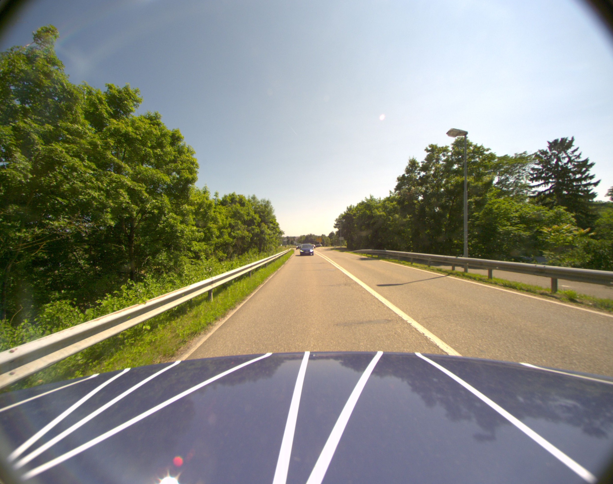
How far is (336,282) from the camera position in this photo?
29.2 feet

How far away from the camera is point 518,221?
15.1 meters

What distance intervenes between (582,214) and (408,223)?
41006 millimetres

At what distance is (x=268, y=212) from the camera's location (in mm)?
33441

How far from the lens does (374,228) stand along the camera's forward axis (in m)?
32.6

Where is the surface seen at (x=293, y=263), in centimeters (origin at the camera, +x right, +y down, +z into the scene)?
(-125, 162, 1841)

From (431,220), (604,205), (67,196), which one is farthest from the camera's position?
(604,205)

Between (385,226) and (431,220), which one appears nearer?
(431,220)

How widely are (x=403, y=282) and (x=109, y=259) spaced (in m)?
13.8

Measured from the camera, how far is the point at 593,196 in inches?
1558

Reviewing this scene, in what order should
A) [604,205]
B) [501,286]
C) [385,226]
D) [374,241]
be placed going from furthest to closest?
[604,205] → [374,241] → [385,226] → [501,286]

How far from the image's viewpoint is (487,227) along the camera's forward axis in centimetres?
1457

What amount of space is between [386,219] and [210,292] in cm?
2869

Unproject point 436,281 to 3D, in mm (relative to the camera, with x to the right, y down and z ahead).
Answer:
(5045, 1448, 8434)

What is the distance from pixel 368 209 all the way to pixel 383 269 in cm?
2865

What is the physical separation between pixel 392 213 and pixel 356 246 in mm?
21412

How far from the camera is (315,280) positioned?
9.64 meters

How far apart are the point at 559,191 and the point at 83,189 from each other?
207 feet

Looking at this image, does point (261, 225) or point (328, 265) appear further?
point (261, 225)

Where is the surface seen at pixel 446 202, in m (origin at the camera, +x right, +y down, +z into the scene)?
(11.32, -3.45, 17.59)

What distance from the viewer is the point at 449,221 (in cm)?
2099

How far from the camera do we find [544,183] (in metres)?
41.0
